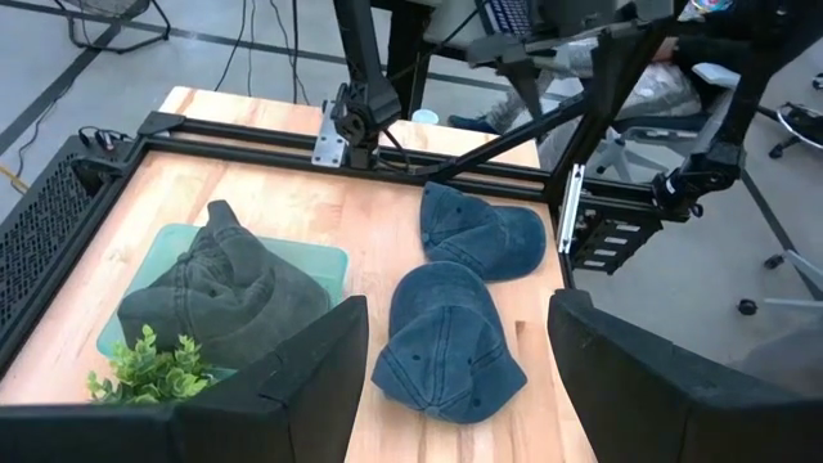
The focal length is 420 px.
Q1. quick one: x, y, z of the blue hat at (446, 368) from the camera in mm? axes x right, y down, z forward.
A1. 37, 152, 479

